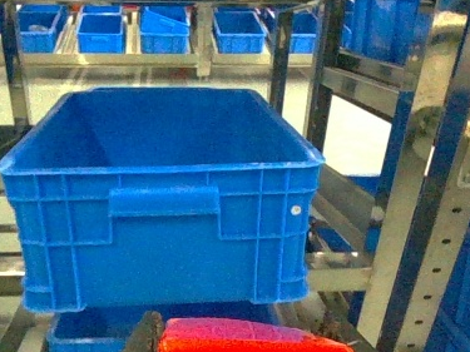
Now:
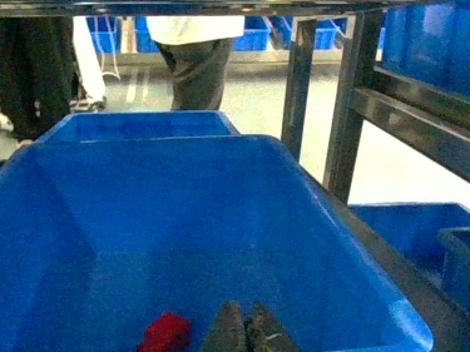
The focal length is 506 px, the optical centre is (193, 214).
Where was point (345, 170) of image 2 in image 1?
[318, 137]
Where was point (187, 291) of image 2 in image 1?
hidden
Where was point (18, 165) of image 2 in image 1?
[66, 103]
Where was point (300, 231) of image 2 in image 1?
[266, 144]
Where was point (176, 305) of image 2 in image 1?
hidden
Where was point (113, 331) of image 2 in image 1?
hidden
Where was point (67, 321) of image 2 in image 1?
hidden
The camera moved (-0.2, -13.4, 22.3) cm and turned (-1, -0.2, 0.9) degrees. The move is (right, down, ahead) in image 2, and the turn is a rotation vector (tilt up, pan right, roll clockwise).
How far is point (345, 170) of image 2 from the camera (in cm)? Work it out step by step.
Match in image 1: (318, 137)
Lens distortion: small
With the camera's turn undone = (318, 137) rotated by (1, 0.2, -0.9) degrees = (319, 126)
Disparity in y = 126 − 170 = -44 px
Pixels from centre = 126 − 214 = -88 px
Depth = (focal length × move down − pixels from centre × move ahead) / disparity = (506 × (-13.4) − (-88) × 22.3) / (-44) = (-6780.4 − (-1962.4)) / (-44) = -4818 / (-44) = 109.5 cm
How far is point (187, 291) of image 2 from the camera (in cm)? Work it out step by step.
Match in image 1: hidden, so can't triangulate
Depth by eye ≈ 62.5 cm
